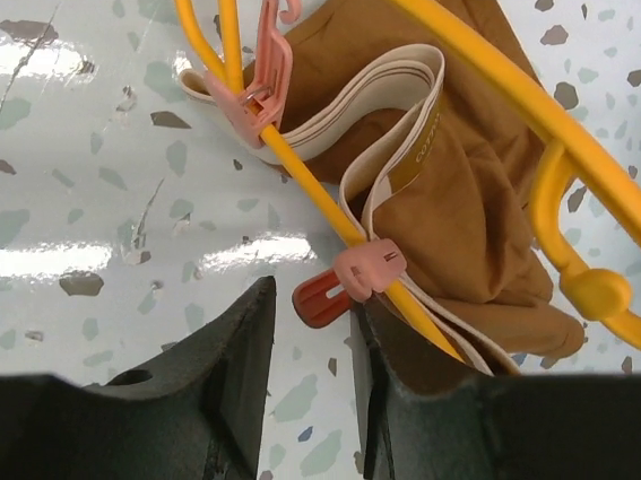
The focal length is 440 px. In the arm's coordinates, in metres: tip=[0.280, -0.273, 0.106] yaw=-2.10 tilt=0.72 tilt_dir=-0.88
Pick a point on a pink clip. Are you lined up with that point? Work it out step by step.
Pink clip: at (266, 93)
Spot straight below the gripper: (268, 229)
Offset right in the image: about -0.012 m
Offset up in the image: about 0.064 m
Image right, in the arm's axes = (cos(yaw), sin(yaw)) = (cos(-2.10), sin(-2.10)) = (-0.505, -0.863)
Image up, in the arm's axes = (-sin(yaw), cos(yaw)) = (0.863, -0.505)
Move = offset right * image right + offset up * image up = -0.012 * (-0.505, -0.863) + 0.064 * (0.863, -0.505) = (0.061, -0.022) m
New position = tip + move = (0.280, -0.273) + (0.061, -0.022) = (0.341, -0.295) m
Distance to move = sqrt(0.061^2 + (-0.022)^2) = 0.065 m
Lined up (within 0.02 m)? 0.065 >= 0.02, so no
